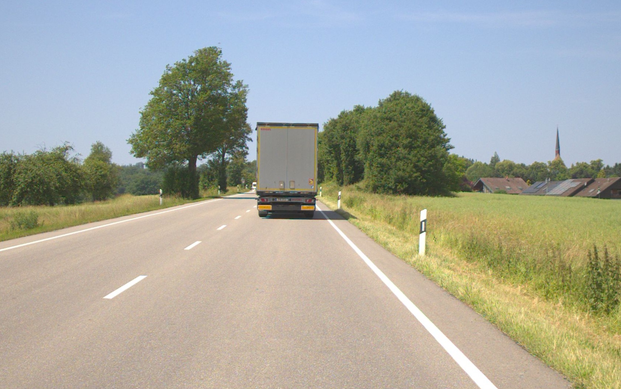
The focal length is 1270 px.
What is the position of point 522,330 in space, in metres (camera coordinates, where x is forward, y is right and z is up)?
(12.91, 2.16, -1.38)

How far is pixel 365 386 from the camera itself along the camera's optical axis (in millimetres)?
9590

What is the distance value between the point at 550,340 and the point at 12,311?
635cm

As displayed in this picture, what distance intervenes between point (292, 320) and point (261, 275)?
6312 mm

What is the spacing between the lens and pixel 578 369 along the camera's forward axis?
33.4ft

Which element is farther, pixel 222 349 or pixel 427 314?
pixel 427 314

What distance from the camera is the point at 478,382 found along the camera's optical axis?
9737mm

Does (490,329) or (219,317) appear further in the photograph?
(219,317)

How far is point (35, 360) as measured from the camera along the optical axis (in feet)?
35.7

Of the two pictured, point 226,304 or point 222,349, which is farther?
point 226,304

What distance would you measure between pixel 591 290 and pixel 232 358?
30.1ft

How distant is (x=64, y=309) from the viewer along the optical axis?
15112 mm

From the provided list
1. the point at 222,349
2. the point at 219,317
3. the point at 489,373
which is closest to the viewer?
the point at 489,373

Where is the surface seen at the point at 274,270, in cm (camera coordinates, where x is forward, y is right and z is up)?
(2197, -63, -130)

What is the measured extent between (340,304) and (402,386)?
6.20 meters

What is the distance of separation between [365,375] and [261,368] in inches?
34.8

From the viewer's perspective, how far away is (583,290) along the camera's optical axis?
738 inches

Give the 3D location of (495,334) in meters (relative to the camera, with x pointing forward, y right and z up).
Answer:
(12.85, 1.88, -1.41)

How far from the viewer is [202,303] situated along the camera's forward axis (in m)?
15.9

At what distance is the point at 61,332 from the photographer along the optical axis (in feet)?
42.2

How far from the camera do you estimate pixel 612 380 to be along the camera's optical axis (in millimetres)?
9510

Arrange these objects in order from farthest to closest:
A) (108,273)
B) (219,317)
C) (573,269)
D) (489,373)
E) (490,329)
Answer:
1. (108,273)
2. (573,269)
3. (219,317)
4. (490,329)
5. (489,373)

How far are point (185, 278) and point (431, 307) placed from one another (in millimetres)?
5455
